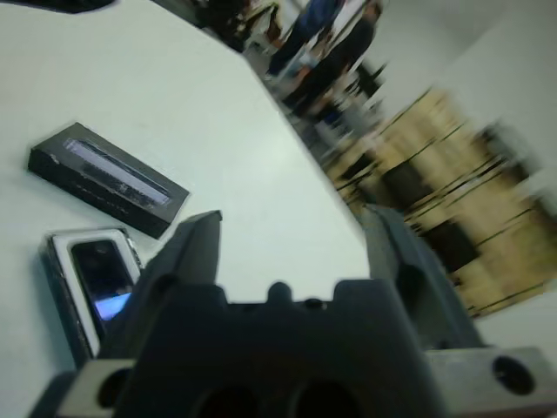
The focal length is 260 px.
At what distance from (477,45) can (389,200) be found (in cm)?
192.0

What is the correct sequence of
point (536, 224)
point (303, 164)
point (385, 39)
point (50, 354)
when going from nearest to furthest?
point (50, 354)
point (303, 164)
point (536, 224)
point (385, 39)

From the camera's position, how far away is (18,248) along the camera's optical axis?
16.0cm

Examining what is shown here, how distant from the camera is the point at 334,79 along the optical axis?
2974 mm

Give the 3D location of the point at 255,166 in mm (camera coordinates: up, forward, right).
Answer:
(103, 466, -57)

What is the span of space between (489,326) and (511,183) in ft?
4.270

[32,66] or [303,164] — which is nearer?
[32,66]

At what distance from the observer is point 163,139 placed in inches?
12.86

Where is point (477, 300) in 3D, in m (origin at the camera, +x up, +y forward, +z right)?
(-0.693, 2.305, 1.706)

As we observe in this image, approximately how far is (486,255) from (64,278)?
286.0 centimetres

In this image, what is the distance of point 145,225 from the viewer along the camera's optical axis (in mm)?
227

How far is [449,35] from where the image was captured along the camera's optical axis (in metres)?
3.038

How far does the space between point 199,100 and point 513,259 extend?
2743 mm

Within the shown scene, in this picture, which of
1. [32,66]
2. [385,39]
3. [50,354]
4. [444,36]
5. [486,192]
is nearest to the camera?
[50,354]

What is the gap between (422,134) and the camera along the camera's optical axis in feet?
9.005

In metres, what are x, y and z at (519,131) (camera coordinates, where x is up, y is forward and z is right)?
(0.896, 2.478, 2.266)

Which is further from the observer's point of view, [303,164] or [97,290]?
[303,164]

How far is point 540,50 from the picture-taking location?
2366mm

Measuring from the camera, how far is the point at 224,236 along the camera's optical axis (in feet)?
0.998

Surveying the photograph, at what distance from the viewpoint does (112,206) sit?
21.4cm

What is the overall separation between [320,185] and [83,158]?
1.737 feet

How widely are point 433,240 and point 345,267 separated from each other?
216.3cm

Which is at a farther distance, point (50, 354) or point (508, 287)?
point (508, 287)
